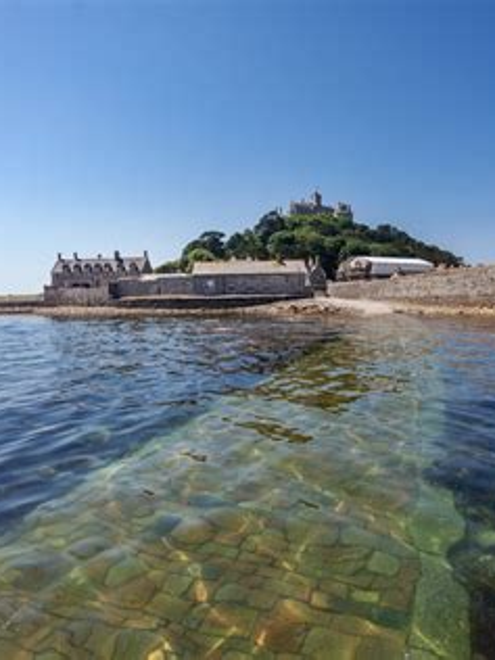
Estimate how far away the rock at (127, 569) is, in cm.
386.7
